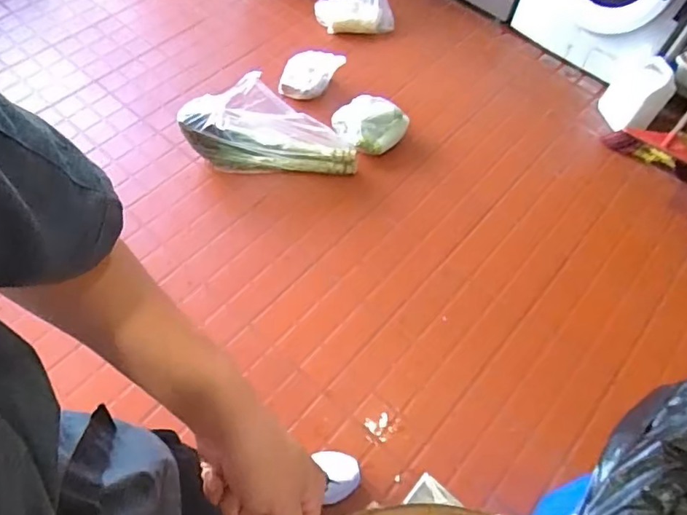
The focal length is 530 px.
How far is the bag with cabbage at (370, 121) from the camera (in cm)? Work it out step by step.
Edge pixels: (343, 105), (394, 147)
Actual span ≈ 23.9 cm
Span in the image = √((394 - 343)² + (147 - 105)²) = 66 px
Distance from the camera = focal length · actual span / span in the image = 530 · 23.9 / 66 = 191.9 cm
